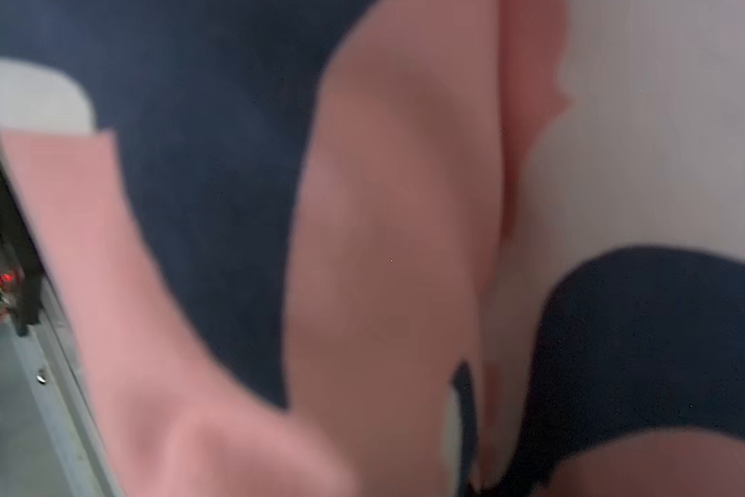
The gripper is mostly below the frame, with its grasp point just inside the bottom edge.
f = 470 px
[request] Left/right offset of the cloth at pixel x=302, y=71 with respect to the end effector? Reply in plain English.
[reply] Maybe 0.8 cm left.
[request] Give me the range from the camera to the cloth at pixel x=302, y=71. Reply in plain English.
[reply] Its depth is about 5.4 cm.
